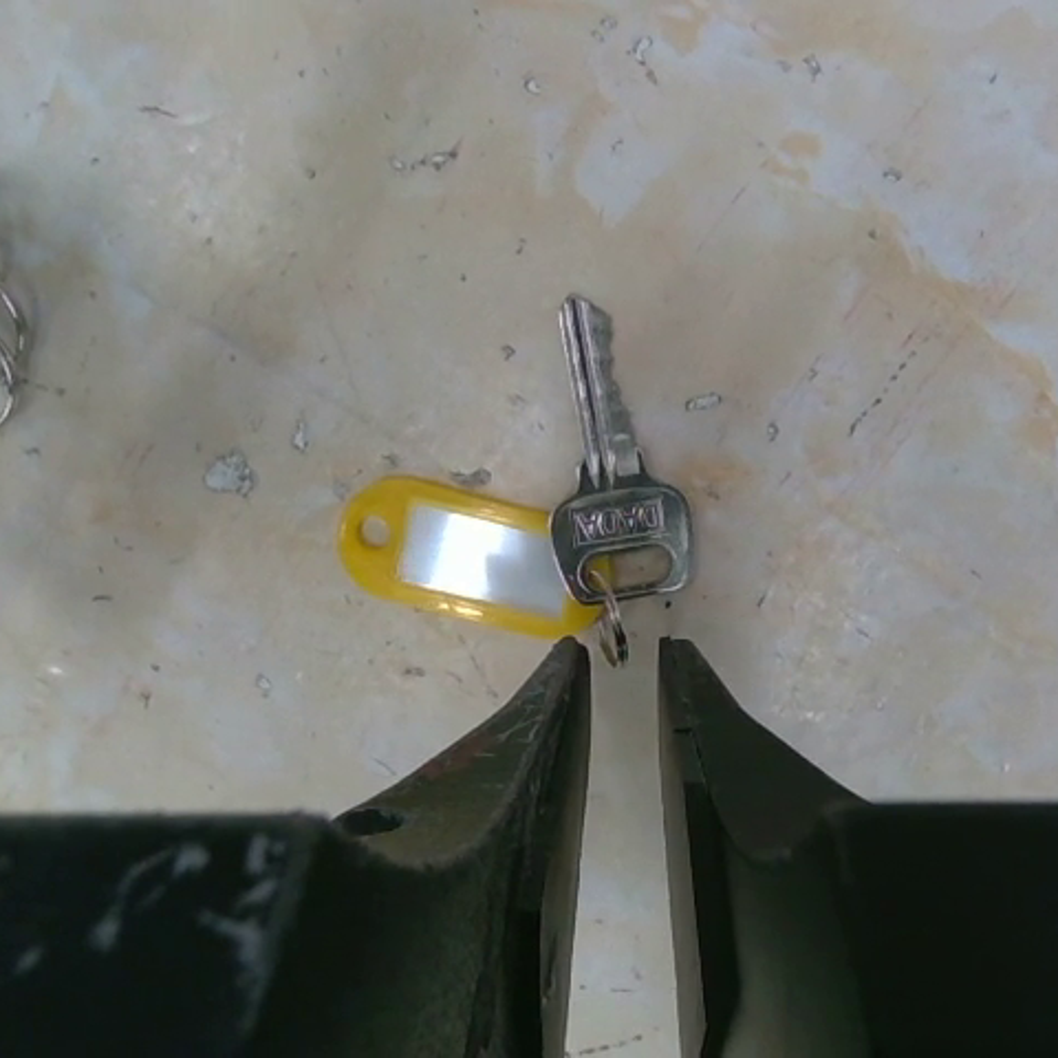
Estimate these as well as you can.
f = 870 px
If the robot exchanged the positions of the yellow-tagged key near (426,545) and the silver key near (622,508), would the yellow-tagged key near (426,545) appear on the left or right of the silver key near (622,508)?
right
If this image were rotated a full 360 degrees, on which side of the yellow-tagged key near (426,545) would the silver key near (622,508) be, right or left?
right
